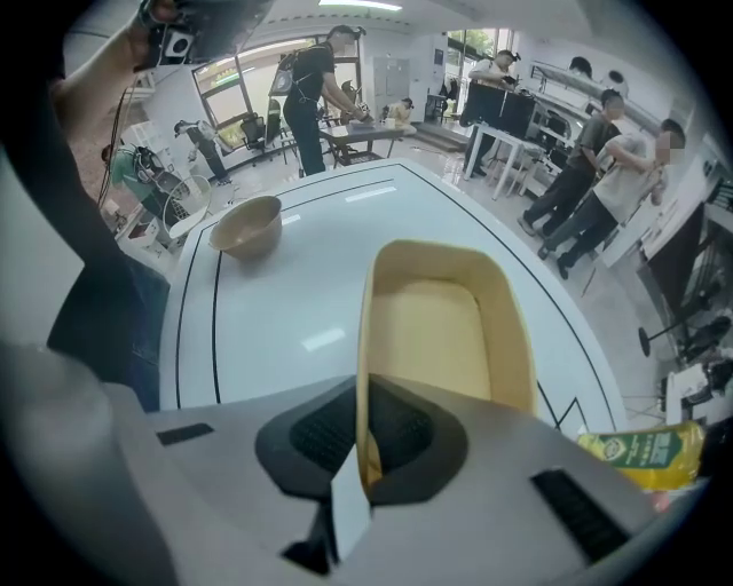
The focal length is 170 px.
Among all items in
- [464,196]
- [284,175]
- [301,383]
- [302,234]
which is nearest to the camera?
[301,383]

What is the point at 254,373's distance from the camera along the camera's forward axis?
0.149 meters

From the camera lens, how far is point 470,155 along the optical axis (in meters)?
1.747

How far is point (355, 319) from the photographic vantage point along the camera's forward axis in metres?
0.177

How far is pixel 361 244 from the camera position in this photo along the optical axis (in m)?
0.231

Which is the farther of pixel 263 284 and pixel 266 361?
pixel 263 284

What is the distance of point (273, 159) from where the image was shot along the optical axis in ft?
9.216

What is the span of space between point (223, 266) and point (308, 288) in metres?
0.162

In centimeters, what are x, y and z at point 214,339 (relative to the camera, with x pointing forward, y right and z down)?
(16.8, -18.5, 6.0)

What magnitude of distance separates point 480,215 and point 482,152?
2.659m

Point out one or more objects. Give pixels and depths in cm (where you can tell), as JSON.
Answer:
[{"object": "container", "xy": [448, 331]}, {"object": "bowl", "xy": [247, 227], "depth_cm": 24.3}]

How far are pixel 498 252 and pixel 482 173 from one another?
112.22 inches

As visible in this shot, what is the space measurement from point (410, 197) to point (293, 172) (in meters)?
2.837

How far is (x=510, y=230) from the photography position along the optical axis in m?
0.239

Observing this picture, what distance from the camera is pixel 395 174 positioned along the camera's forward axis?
1.128 ft

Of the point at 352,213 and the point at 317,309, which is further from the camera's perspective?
the point at 352,213

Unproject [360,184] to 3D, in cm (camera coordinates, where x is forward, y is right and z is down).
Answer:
(32.1, -1.1, -21.6)

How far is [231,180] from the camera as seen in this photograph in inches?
97.69
